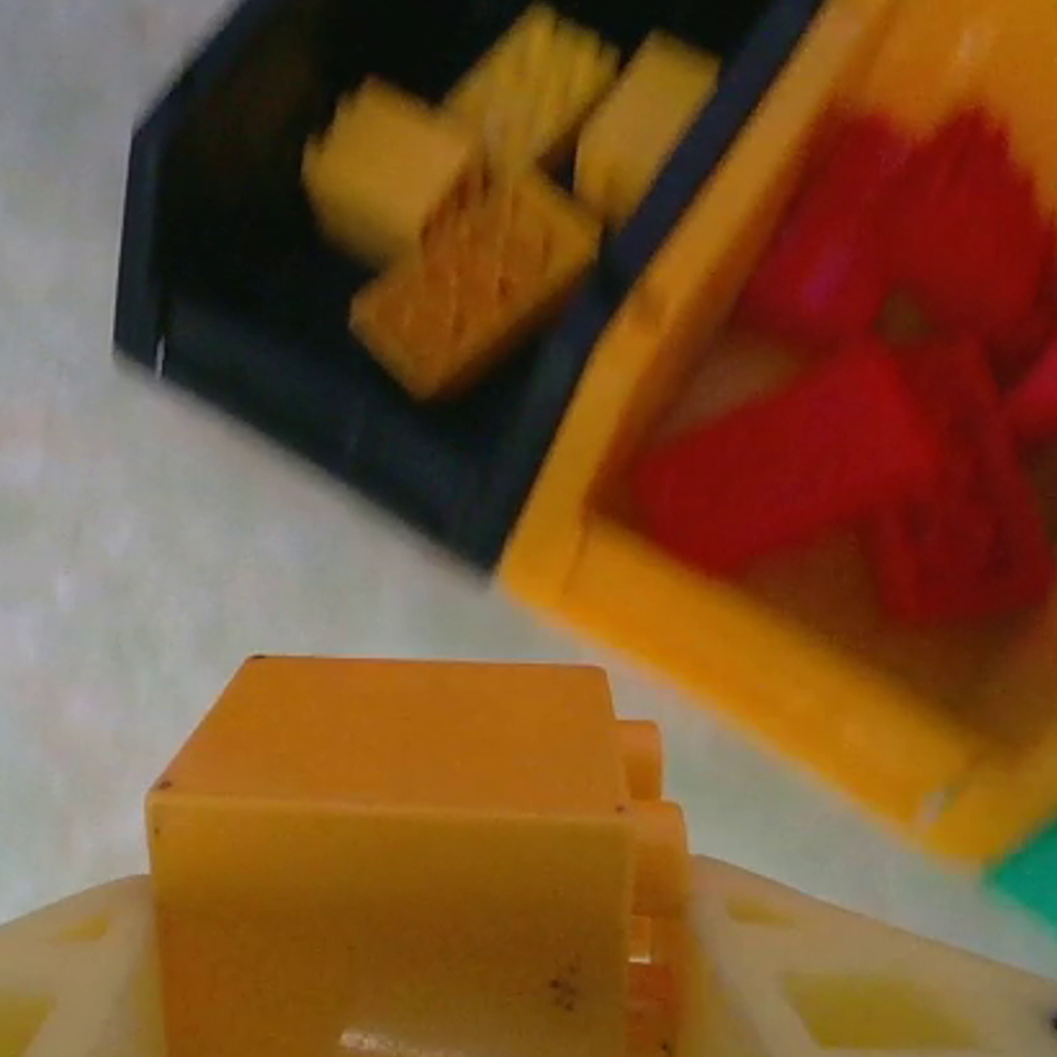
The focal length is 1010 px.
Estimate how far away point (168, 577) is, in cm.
28.3
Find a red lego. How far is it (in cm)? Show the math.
Location: (837, 446)
Endpoints: (652, 537), (917, 404)
Size in the image = √((917 − 652)² + (537 − 404)²) = 297 px
Real size ≈ 6.5 cm
Distance = focal length × real size ÷ size in the image = 1010 × 6.5 ÷ 297 = 22.1 cm
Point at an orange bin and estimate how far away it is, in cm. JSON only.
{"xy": [808, 677], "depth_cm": 21.2}
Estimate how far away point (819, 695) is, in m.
0.21
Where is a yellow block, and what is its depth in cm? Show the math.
Location: (407, 857)
Endpoints: (157, 893), (682, 908)
Size in the image = √((682 − 157)² + (908 − 893)²) = 525 px
Real size ≈ 4.1 cm
Distance = focal length × real size ÷ size in the image = 1010 × 4.1 ÷ 525 = 7.9 cm
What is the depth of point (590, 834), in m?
0.07
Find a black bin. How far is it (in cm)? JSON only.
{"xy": [248, 343], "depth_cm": 24.9}
